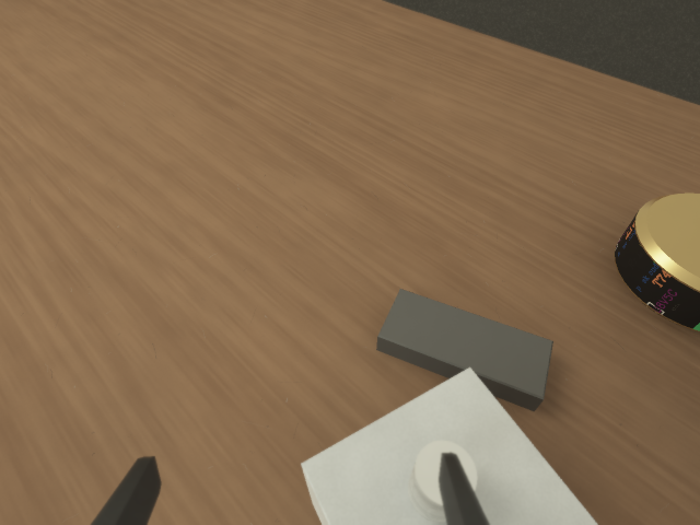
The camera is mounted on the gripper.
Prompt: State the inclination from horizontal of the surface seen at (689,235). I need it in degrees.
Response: 0

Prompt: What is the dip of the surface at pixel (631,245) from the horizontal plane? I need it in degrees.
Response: 90

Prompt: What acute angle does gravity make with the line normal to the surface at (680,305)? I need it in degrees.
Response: 90

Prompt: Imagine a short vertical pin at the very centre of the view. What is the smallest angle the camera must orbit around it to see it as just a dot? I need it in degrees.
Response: 41

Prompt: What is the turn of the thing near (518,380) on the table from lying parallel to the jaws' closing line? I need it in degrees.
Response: 25

